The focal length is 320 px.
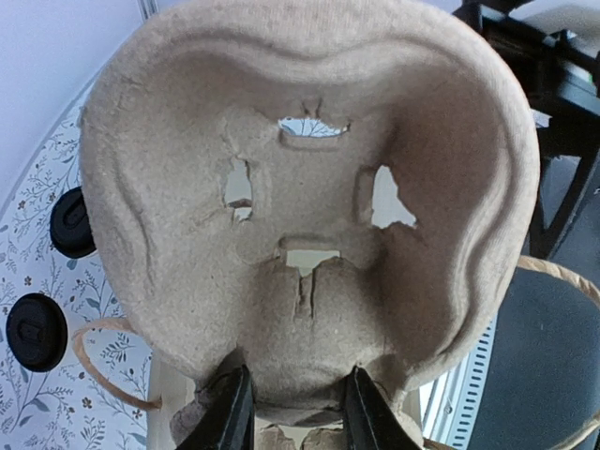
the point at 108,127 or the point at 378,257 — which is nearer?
the point at 108,127

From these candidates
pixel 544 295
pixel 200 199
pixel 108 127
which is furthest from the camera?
pixel 544 295

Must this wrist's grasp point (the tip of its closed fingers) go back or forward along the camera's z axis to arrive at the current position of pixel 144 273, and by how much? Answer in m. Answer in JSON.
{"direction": "back", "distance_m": 0.018}

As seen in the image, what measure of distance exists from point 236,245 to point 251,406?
0.052 meters

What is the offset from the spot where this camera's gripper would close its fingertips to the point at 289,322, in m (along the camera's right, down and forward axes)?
(-0.003, -0.021, 0.000)

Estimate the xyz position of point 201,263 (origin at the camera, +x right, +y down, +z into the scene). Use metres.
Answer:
(-0.029, 0.013, 0.093)

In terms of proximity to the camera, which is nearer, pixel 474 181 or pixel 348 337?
pixel 474 181

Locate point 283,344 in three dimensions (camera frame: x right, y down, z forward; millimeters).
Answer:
(-4, 37, 90)

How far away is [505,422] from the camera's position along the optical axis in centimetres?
34.1

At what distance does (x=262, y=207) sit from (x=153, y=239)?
38mm

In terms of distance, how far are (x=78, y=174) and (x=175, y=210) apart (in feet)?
1.661

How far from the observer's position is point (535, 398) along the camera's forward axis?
0.354m

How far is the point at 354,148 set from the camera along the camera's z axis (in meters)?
0.091

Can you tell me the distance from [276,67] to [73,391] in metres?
0.485

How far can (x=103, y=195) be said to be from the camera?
65mm

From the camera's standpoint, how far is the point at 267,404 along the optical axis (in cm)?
9.0

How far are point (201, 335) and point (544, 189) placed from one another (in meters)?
0.186

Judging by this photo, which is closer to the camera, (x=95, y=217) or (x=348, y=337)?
(x=95, y=217)

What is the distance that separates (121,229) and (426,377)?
3.65 inches

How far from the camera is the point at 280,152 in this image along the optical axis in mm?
93

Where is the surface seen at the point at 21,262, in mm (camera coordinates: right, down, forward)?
(-450, 68, 383)

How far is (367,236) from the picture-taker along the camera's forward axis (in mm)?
104

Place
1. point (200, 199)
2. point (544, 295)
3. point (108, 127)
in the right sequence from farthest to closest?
1. point (544, 295)
2. point (200, 199)
3. point (108, 127)

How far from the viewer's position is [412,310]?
0.088 meters

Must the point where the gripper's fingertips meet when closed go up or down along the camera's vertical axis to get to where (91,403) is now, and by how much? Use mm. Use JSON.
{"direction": "down", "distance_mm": 196}

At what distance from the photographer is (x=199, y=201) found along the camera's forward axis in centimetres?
8.8

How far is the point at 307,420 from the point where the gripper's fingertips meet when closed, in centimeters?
1.5
